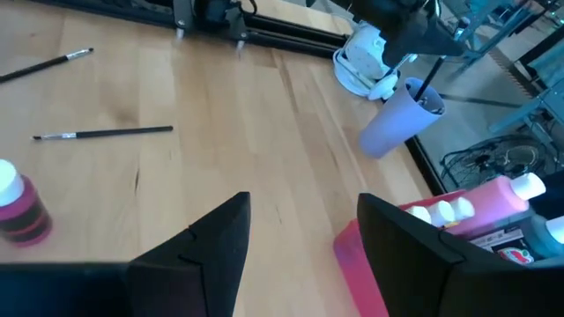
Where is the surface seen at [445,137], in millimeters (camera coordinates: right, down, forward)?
(1362, -153, 2354)

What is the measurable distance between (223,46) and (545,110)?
323.0 centimetres

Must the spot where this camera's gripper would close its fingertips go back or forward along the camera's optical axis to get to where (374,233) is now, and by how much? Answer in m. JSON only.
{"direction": "back", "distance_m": 0.018}

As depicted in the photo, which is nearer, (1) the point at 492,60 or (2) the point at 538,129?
(2) the point at 538,129

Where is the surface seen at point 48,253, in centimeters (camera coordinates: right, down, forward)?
(-20.8, 8.7, 25.4)

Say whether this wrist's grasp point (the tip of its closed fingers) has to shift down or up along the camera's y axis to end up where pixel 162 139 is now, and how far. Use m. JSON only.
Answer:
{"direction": "up", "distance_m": 0.040}

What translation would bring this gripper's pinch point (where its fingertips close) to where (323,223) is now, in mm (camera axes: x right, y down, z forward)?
(48, 73, 282)

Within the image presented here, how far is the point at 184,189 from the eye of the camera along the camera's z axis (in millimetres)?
337

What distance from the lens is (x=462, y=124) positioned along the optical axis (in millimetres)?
2615

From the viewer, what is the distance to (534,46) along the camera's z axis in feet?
12.381

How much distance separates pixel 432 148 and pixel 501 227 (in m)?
2.012

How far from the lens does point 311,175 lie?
1.406ft

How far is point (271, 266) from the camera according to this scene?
1.081 feet

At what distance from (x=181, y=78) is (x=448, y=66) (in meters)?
3.599

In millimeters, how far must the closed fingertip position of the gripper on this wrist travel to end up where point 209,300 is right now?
54

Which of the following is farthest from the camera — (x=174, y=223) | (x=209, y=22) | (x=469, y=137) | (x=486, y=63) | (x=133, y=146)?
(x=486, y=63)

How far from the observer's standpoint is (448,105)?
106.97 inches

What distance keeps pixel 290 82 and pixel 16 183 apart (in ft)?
1.377

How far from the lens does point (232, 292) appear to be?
83 millimetres

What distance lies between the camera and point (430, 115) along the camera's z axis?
0.405 metres

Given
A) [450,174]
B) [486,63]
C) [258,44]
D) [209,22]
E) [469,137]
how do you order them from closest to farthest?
[209,22], [258,44], [450,174], [469,137], [486,63]

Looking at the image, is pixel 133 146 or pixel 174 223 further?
pixel 133 146

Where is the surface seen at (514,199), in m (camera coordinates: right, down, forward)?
(0.288, 0.053, 0.351)

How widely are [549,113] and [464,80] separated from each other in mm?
887

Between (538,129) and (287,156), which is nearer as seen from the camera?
(287,156)

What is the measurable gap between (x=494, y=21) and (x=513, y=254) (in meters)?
3.920

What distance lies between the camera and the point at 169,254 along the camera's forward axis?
0.062 m
